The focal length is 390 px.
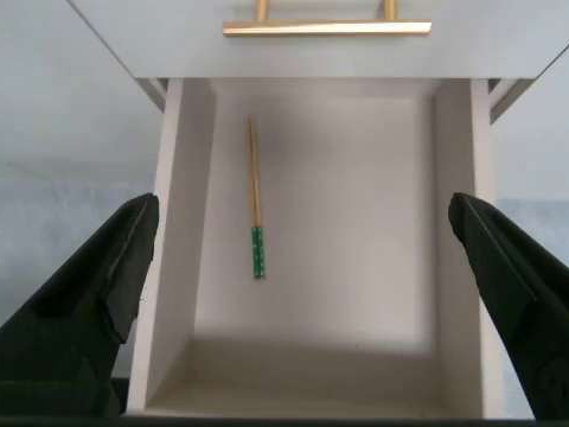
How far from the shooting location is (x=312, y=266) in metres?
0.525

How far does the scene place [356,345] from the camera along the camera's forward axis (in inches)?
19.57

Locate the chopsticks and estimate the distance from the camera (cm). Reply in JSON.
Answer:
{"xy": [254, 202], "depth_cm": 55.3}

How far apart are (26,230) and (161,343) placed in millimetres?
755

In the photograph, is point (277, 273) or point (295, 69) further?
point (277, 273)

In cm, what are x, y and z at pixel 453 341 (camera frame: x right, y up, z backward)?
(19.1, -14.4, -44.0)

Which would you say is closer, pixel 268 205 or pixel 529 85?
pixel 529 85

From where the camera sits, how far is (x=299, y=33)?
27.8 centimetres

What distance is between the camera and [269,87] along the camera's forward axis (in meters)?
0.555

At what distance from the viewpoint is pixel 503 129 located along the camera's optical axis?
1.545ft

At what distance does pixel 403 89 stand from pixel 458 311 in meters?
0.298

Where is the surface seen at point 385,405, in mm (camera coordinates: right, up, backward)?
(124, -235, -476)

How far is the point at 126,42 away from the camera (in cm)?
33.3

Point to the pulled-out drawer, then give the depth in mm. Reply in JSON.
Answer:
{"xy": [176, 214], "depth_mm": 455}

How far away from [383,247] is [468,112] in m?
0.199

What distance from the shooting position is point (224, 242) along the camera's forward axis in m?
0.541

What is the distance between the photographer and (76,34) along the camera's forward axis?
32.4cm

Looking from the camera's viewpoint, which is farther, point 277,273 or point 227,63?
point 277,273

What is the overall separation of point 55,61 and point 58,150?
0.302 meters
